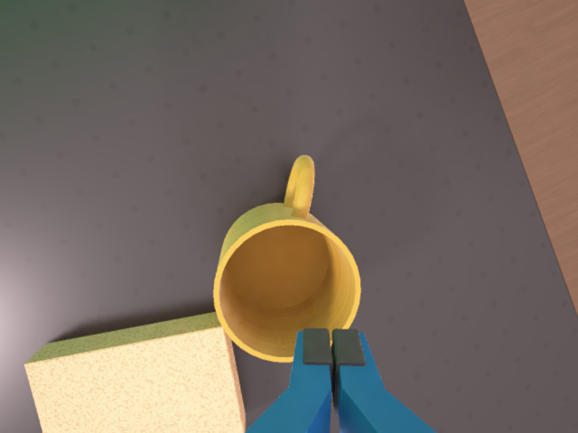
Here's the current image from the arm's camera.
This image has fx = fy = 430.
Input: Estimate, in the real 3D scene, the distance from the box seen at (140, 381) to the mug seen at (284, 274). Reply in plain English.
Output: The Euclidean distance from the box seen at (140, 381) to the mug seen at (284, 274) measures 4.9 in.
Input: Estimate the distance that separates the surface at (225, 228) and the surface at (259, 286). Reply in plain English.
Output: The surface at (259, 286) lies at a distance from the surface at (225, 228) of about 2.0 in.
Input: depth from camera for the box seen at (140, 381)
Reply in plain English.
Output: The camera sees the box seen at (140, 381) at a depth of 11.7 in.
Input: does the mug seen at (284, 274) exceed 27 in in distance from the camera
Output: no
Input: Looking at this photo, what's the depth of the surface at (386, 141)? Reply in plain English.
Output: The distance from the camera to the surface at (386, 141) comes out to 12.8 in.
